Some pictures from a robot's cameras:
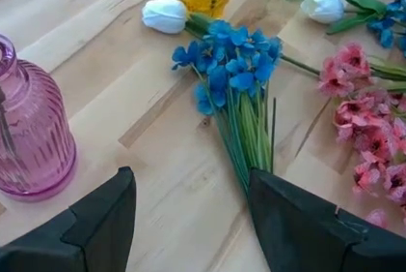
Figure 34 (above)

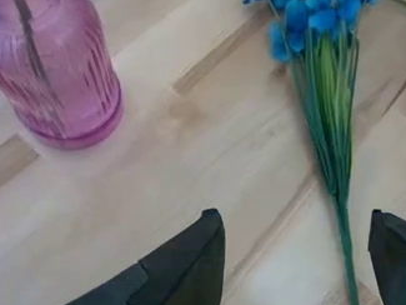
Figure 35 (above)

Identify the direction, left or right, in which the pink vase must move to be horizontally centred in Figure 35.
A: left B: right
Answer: B
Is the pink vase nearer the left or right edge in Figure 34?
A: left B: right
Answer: A
